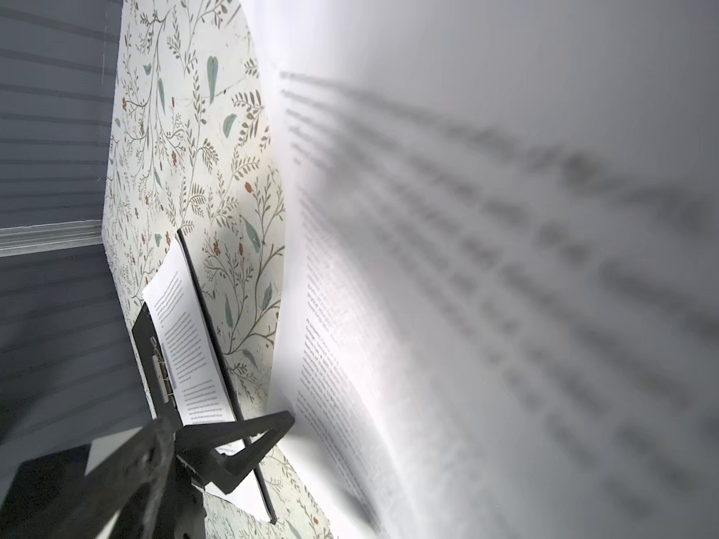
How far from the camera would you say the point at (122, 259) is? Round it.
58 centimeters
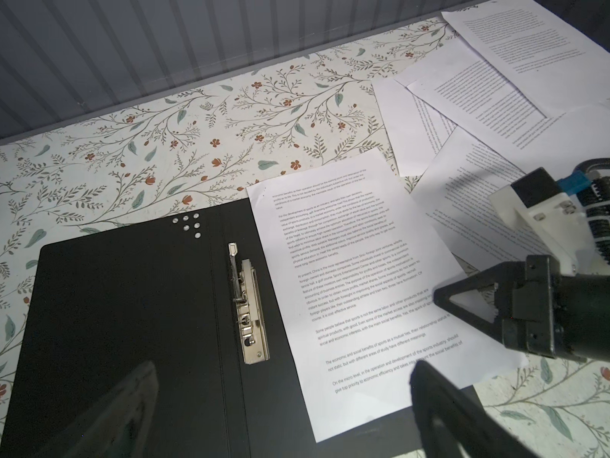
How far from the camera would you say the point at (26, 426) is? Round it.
25 centimeters
